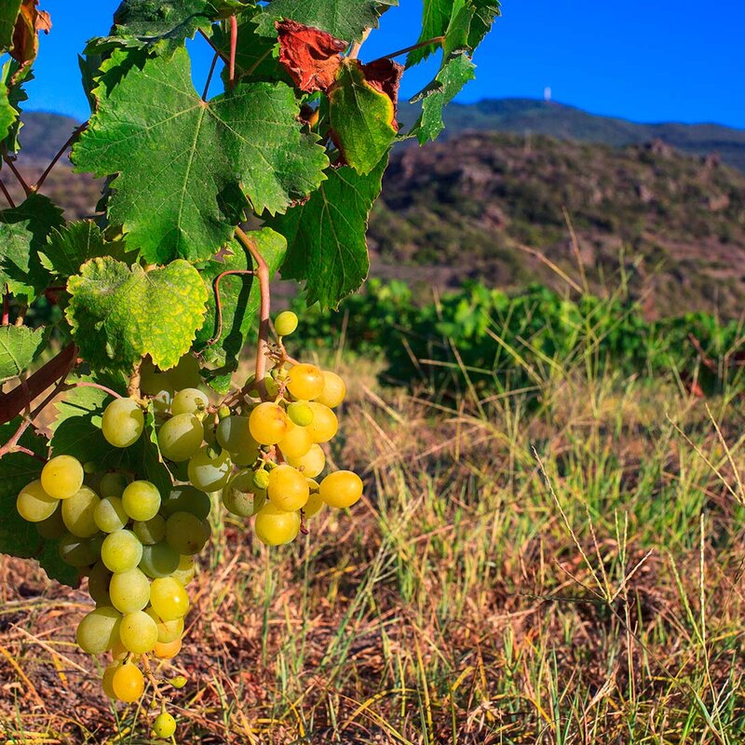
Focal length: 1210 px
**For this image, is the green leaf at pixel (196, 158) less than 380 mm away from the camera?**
nope

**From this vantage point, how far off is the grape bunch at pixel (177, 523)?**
around 512 mm

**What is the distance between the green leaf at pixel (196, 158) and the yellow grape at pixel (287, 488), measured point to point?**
around 140 mm

